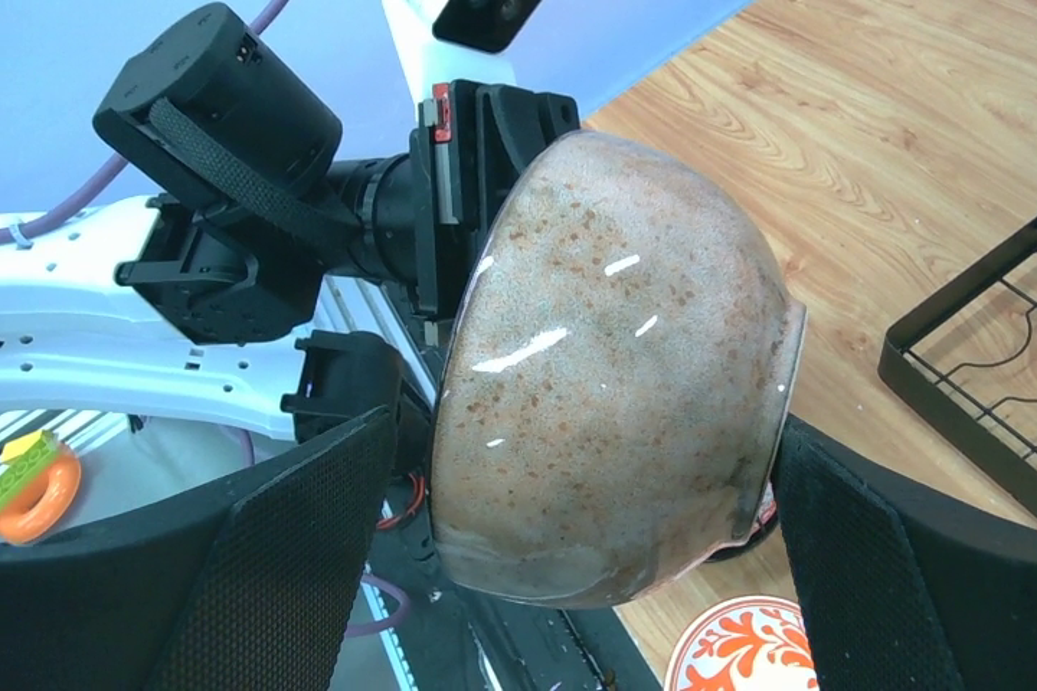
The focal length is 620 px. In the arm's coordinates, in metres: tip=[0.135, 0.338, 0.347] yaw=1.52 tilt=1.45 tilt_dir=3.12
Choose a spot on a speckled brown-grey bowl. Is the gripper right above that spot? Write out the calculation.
Speckled brown-grey bowl: pixel (615, 392)
Where the gripper would land: (724, 617)
Error right in the image: about 0.016 m (as if seen from straight overhead; perspective puts the point's pixel left of the landing spot)
Error up in the image: about -0.008 m (as if seen from straight overhead; perspective puts the point's pixel above the landing spot)
Image right, in the arm's axes = (cos(yaw), sin(yaw)) = (cos(1.52), sin(1.52)) = (0.051, 0.999)
Image up, in the arm's axes = (-sin(yaw), cos(yaw)) = (-0.999, 0.051)
Move = error right * image right + error up * image up = 0.016 * (0.051, 0.999) + (-0.008) * (-0.999, 0.051) = (0.009, 0.016) m
Goal = tip + move = (0.135, 0.338) + (0.009, 0.016) = (0.144, 0.354) m
Distance to move = sqrt(0.009^2 + 0.016^2) = 0.018 m
Lined up (within 0.02 m)? 0.018 < 0.02, so yes
